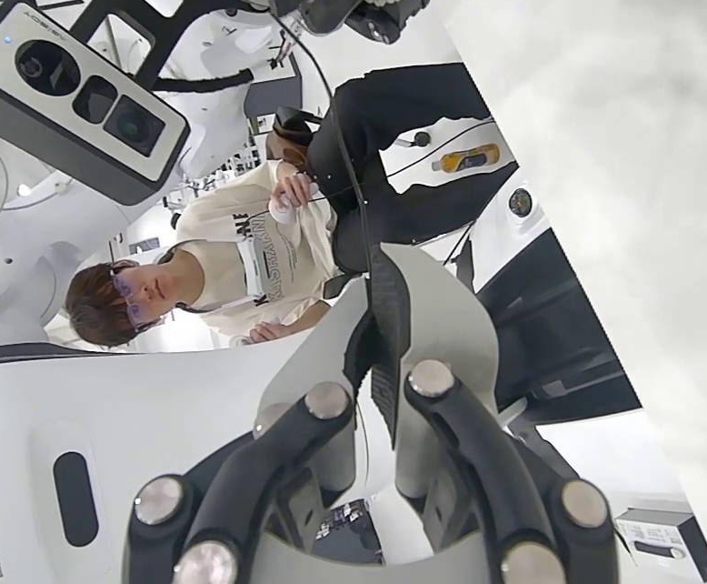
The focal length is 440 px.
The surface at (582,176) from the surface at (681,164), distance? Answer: approximately 7.2 cm
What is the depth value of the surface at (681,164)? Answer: approximately 19.9 cm
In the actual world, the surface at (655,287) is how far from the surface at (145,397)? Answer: approximately 42.6 cm
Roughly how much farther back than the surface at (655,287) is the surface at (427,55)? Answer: approximately 131.1 cm
